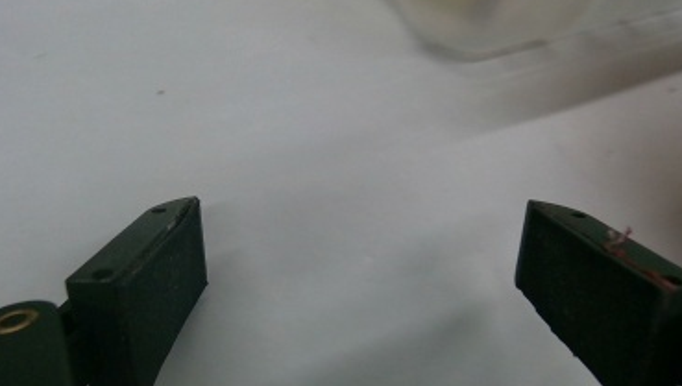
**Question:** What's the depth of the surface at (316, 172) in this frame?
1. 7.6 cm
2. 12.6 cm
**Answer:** 2. 12.6 cm

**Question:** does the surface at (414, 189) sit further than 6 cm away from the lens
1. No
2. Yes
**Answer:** 2. Yes

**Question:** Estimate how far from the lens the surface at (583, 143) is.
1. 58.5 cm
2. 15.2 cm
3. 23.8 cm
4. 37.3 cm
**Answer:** 2. 15.2 cm

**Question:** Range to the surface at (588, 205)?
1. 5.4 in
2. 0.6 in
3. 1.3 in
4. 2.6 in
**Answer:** 1. 5.4 in

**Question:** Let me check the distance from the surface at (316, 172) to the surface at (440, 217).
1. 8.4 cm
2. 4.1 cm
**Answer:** 2. 4.1 cm

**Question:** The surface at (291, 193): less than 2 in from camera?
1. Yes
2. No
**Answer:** 2. No

